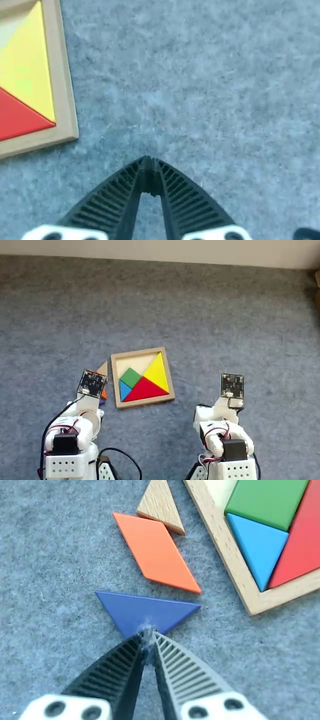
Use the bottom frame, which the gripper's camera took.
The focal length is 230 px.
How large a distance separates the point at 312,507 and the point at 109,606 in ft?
0.415

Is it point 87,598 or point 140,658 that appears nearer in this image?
point 140,658

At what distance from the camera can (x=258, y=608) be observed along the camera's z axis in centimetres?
12.2

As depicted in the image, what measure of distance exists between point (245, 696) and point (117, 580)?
0.340 ft

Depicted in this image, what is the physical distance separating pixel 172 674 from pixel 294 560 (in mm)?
89

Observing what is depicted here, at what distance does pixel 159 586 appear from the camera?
143 millimetres

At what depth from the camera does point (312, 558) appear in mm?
119

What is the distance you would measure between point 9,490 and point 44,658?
132 millimetres

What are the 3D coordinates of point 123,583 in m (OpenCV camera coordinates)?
(-0.024, -0.010, 0.148)

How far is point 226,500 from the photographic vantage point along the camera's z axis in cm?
13.7

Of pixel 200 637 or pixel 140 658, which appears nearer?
pixel 140 658

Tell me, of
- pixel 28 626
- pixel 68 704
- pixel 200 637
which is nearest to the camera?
pixel 68 704

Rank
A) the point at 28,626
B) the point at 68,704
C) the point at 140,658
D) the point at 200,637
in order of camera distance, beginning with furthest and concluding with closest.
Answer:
the point at 28,626
the point at 200,637
the point at 140,658
the point at 68,704

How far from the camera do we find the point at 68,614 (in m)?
0.152

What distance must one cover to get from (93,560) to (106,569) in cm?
1.2

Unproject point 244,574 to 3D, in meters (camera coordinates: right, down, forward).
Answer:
(0.047, -0.014, 0.125)

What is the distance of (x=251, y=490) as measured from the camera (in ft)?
0.420

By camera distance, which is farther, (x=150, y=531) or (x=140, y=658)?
(x=150, y=531)

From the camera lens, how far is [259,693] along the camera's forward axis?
12.5cm

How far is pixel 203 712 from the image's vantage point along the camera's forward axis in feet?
0.236

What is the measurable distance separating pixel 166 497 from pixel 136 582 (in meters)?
0.055

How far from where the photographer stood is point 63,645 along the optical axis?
5.92 inches

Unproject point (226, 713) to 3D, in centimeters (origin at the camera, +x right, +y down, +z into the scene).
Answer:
(2.0, 3.5, 6.9)
